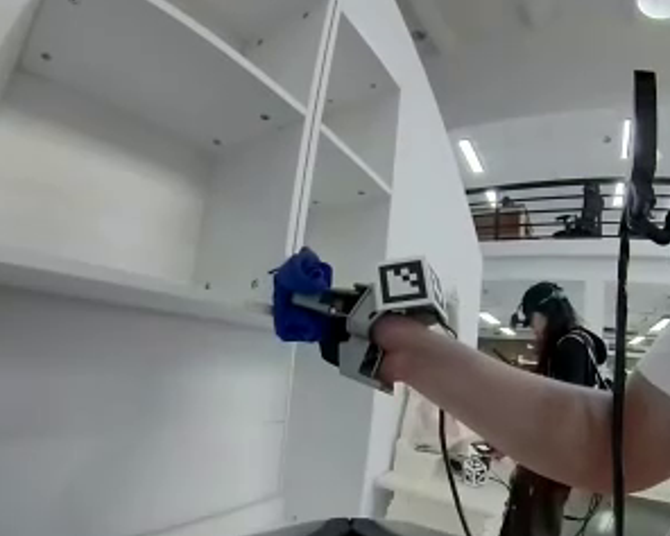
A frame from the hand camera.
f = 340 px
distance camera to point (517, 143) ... 491 cm
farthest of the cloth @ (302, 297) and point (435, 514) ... Point (435, 514)
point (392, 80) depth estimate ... 82 cm
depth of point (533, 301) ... 135 cm
